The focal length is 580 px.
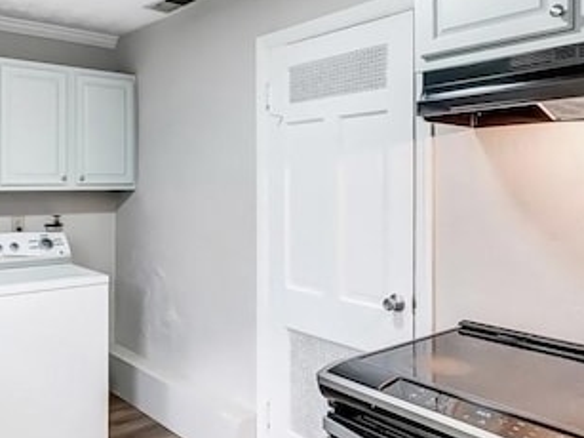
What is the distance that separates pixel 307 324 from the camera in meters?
2.60

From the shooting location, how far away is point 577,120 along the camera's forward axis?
5.80ft

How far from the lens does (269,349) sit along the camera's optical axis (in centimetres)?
280

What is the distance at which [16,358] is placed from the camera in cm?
256

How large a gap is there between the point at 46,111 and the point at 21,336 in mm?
1352

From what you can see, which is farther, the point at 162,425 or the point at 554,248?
the point at 162,425

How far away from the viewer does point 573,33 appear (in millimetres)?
1440

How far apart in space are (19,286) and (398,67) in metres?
1.92

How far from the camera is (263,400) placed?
2810 millimetres

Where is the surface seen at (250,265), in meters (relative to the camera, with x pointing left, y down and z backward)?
(0.22, 0.23, -2.86)

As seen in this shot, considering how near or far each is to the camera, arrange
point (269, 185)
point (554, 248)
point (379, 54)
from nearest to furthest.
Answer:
1. point (554, 248)
2. point (379, 54)
3. point (269, 185)

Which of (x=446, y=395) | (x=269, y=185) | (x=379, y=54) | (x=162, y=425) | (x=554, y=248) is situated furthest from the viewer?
(x=162, y=425)

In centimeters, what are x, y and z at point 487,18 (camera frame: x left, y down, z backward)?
(-51, -53, -157)

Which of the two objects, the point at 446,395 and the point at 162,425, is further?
the point at 162,425

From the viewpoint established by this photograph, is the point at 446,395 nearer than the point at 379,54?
Yes

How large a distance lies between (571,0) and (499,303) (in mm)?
961

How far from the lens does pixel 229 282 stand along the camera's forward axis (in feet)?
9.83

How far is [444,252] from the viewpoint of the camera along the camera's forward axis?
6.93 feet

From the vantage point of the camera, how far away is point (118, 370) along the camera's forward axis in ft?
12.1

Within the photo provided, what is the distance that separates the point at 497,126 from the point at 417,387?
2.94 ft

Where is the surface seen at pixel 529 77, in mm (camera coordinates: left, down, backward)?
(-566, -349, -1472)

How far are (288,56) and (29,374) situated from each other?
1910 millimetres

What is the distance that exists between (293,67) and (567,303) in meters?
1.43
